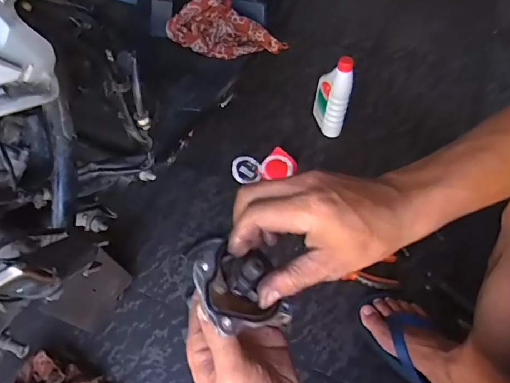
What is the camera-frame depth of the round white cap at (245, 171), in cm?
93.0
